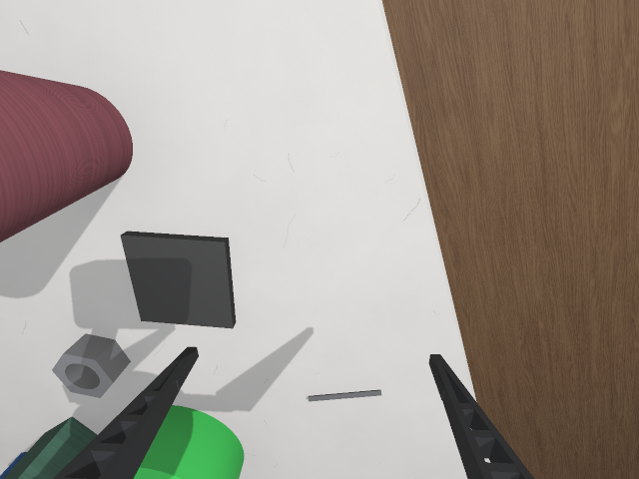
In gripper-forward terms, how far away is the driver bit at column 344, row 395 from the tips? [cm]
8.0cm.
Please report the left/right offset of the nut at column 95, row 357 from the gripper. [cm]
Left by 15.6cm.
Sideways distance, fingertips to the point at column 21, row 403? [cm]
Left by 26.2cm.
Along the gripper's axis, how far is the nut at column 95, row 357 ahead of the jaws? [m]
0.066m.
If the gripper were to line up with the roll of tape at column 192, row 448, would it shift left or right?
Left.
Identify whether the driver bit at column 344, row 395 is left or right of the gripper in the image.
Right.
